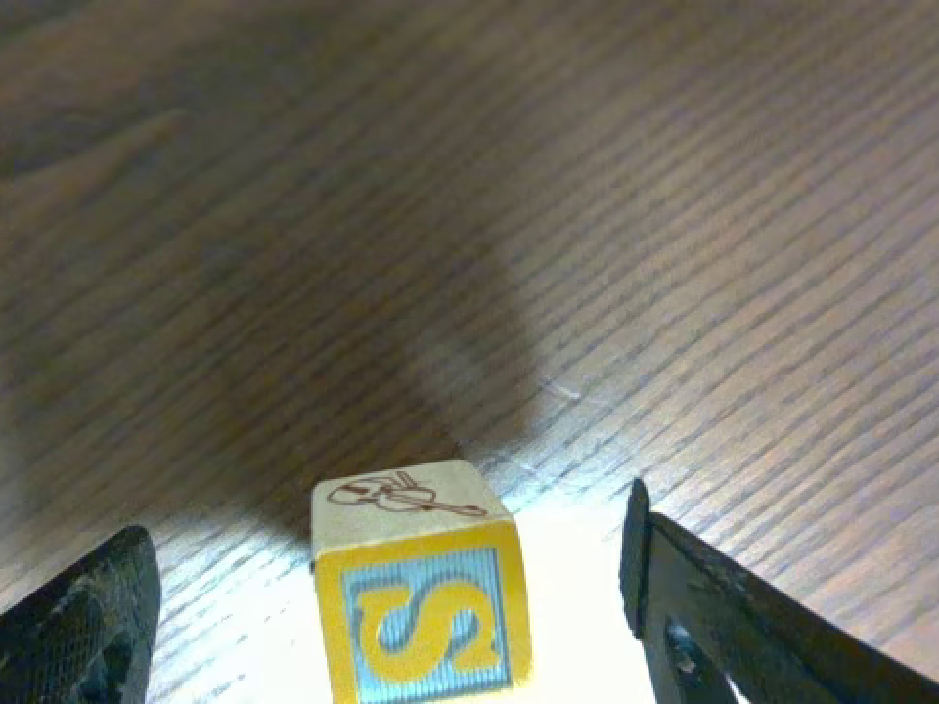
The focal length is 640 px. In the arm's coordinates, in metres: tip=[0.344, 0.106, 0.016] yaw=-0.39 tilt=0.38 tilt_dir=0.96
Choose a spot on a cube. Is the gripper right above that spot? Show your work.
Cube: at (421, 589)
Going straight down, the gripper lands at: (381, 581)
Gap right in the picture ≈ 0.005 m
Gap up in the picture ≈ 0.003 m
Picture right, in the arm's axes = (cos(yaw), sin(yaw)) = (cos(-0.39), sin(-0.39)) = (0.925, -0.380)
Picture up, in the arm's axes = (-sin(yaw), cos(yaw)) = (0.380, 0.925)
Move = gap right * picture right + gap up * picture up = 0.005 * (0.925, -0.380) + 0.003 * (0.380, 0.925) = (0.006, 0.001) m
Goal = tip + move = (0.344, 0.106) + (0.006, 0.001) = (0.350, 0.107) m
Distance to move = sqrt(0.006^2 + 0.001^2) = 0.006 m
Lined up (within 0.02 m)? 0.006 < 0.02, so yes
